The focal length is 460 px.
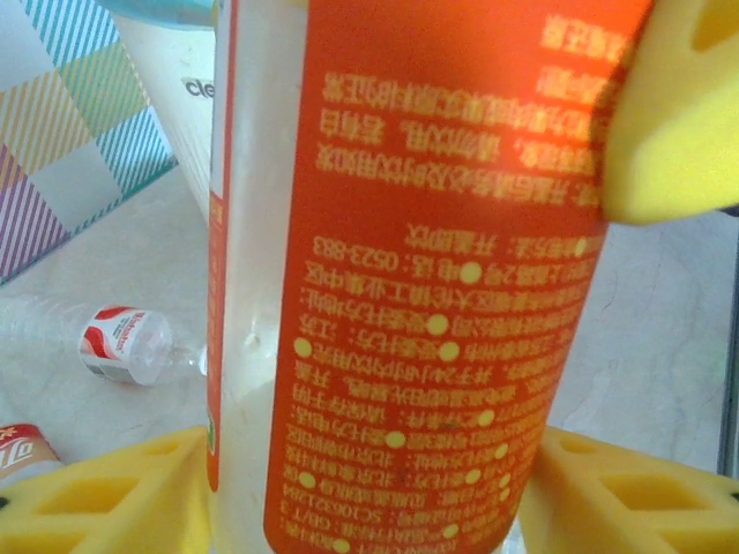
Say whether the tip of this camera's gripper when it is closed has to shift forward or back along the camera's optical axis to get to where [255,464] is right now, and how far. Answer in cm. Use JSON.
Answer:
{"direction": "back", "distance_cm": 2.5}

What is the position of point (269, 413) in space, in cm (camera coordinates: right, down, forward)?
(-1.3, 1.9, 6.4)

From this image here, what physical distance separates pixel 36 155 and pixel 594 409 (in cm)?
64.1

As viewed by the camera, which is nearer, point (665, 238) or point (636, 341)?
point (636, 341)

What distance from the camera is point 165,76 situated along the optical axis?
338 millimetres

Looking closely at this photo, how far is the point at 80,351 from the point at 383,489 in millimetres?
410

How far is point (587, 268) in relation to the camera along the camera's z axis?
0.202ft

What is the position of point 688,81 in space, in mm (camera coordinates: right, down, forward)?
(30, -18, 41)

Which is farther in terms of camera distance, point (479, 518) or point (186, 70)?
point (186, 70)

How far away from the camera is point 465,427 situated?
0.197 feet

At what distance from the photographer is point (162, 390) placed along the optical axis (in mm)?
422

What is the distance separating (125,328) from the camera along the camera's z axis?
39.2 cm

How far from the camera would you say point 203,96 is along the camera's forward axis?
0.341m

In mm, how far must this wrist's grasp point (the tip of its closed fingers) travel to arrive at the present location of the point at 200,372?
380

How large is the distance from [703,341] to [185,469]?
536mm

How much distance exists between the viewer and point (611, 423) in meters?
0.401

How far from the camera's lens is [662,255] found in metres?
0.534

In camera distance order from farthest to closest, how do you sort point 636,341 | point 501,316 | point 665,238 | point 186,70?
point 665,238, point 636,341, point 186,70, point 501,316

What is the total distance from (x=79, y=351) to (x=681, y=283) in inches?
24.41

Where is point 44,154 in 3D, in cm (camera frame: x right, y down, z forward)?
(-36.4, -14.2, 51.3)

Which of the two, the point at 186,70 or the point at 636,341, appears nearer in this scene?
the point at 186,70

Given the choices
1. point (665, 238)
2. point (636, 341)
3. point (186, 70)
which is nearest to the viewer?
point (186, 70)

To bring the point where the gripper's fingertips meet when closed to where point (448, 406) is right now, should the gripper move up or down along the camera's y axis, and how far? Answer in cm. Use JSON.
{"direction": "up", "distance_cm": 1.9}

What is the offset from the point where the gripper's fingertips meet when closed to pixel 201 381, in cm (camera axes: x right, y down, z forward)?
(-15.4, 6.3, 33.5)

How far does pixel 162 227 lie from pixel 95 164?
0.395 ft

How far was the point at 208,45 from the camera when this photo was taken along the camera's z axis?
299 mm

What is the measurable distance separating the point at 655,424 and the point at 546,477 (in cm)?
40.3
